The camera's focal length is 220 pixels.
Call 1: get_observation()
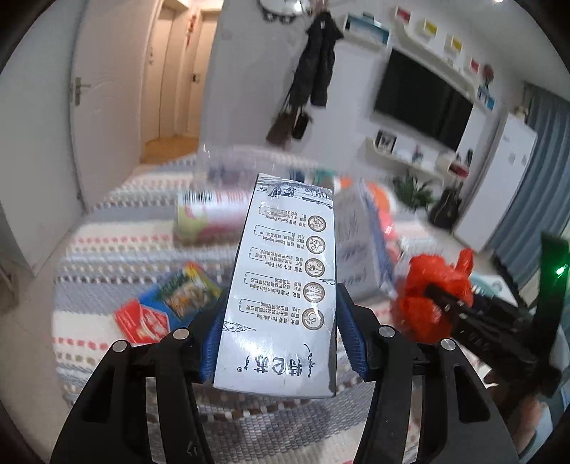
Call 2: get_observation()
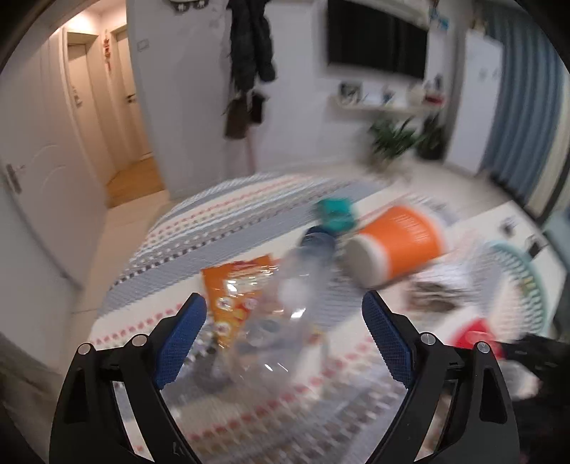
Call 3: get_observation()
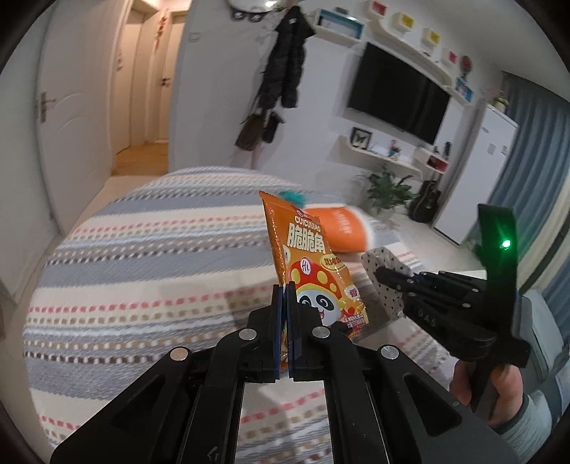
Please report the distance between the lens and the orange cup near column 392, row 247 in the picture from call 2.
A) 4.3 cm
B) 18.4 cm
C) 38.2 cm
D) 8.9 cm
B) 18.4 cm
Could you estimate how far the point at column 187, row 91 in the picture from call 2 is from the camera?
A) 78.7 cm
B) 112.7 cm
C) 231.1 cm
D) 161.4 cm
B) 112.7 cm
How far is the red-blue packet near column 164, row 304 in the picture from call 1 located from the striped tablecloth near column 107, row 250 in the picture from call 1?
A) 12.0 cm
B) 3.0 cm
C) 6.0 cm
A) 12.0 cm
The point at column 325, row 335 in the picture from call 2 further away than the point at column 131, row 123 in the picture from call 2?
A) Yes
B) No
B) No
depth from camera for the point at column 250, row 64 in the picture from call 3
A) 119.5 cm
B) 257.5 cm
A) 119.5 cm
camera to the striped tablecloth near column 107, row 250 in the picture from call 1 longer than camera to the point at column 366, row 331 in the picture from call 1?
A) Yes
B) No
A) Yes
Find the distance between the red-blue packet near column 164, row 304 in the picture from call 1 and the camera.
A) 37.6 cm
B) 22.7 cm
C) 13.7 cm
C) 13.7 cm
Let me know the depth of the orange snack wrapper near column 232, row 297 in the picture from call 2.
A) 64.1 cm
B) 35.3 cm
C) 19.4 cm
C) 19.4 cm
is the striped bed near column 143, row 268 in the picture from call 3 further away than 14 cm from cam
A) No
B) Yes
B) Yes
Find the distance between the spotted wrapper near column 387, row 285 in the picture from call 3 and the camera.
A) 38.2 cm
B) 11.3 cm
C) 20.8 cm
C) 20.8 cm
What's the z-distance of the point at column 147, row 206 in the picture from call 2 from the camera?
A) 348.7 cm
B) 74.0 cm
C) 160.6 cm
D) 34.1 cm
C) 160.6 cm
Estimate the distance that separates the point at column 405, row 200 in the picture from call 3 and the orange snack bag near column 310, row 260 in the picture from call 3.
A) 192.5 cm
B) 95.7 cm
A) 192.5 cm
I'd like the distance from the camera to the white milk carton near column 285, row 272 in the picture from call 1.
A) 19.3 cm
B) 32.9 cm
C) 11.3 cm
C) 11.3 cm
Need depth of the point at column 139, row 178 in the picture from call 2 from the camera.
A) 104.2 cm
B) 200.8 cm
B) 200.8 cm
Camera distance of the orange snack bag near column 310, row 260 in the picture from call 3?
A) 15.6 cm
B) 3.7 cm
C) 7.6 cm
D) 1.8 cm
A) 15.6 cm
